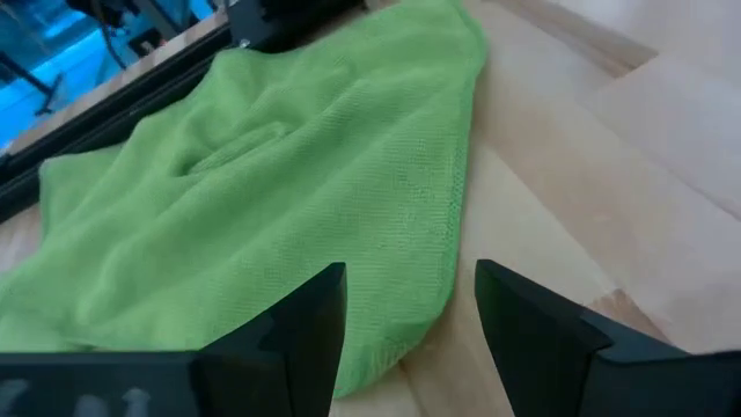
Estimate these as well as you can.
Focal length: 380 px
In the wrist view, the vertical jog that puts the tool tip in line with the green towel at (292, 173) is 0.006 m up.
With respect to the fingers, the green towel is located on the left.
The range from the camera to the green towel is 0.204 m.
